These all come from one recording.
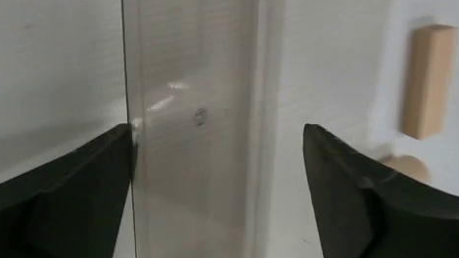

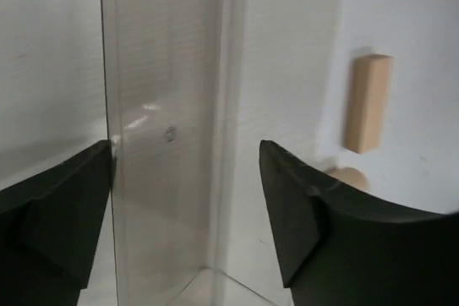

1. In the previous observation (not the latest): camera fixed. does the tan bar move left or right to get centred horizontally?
Left
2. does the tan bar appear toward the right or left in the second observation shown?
Right
